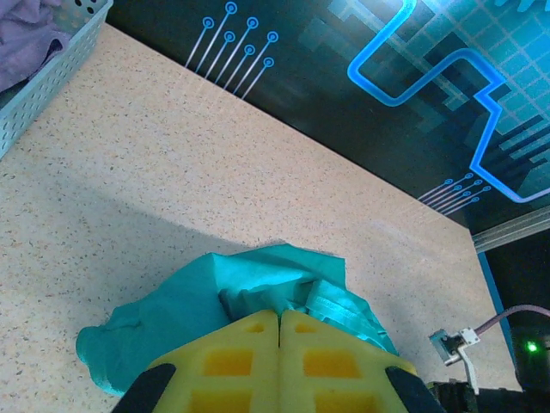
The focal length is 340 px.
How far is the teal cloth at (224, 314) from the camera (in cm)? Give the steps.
Real size: about 31.4 cm
Edge pixels: (78, 336), (356, 296)
Size in pixels = sqrt((356 - 78)^2 + (336 - 296)^2) = 281 px
Depth = focal length * real size / size in pixels = 340 * 31.4 / 281 = 38.0 cm
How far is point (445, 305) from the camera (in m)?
0.678
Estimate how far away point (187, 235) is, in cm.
41.6
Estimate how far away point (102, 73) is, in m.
0.452
